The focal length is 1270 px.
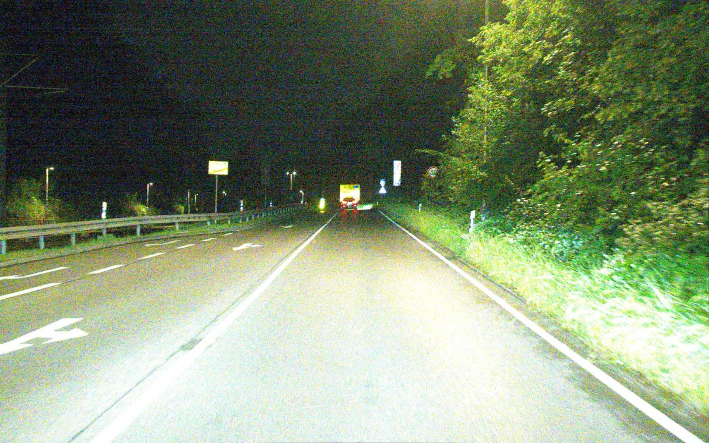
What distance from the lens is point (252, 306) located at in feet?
55.7

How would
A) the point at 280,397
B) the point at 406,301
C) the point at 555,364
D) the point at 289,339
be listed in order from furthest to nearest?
the point at 406,301 > the point at 289,339 > the point at 555,364 > the point at 280,397

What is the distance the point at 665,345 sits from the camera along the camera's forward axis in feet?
33.7

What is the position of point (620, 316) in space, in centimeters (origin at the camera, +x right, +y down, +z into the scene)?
(255, 94, 1202)

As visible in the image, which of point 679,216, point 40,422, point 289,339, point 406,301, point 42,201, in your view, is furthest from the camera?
point 42,201

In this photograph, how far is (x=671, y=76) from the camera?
15876 mm

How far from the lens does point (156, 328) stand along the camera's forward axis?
14.1 m

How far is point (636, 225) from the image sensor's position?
16095mm

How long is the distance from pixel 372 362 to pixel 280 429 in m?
3.38

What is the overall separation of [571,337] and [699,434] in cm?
542

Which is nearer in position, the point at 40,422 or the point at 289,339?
the point at 40,422

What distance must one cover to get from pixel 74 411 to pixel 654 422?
3.91m

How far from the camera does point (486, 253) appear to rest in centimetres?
2667

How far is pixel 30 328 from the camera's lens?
561 inches

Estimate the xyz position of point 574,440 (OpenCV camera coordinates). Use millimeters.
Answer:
(1376, 1374, 7830)

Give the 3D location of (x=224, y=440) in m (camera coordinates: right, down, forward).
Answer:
(-0.78, 1.36, 7.75)

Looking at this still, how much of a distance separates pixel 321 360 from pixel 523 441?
13.3 feet

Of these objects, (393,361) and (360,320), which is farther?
(360,320)

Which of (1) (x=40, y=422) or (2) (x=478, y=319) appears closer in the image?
(1) (x=40, y=422)

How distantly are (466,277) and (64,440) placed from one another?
15336 millimetres

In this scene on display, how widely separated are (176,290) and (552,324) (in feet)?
23.6

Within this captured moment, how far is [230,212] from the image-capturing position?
5709cm

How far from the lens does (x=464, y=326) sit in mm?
14434
